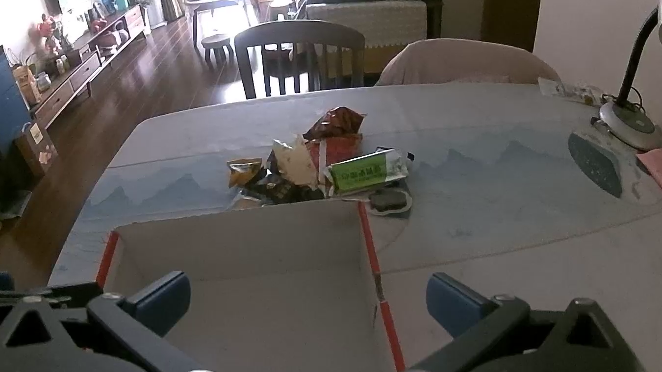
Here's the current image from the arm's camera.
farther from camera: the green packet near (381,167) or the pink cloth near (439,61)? The farther one is the pink cloth.
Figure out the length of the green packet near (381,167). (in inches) About 4.4 in, I think.
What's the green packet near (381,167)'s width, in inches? Looks like 1.7 in.
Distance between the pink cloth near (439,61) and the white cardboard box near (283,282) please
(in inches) Straight line: 29.2 in.
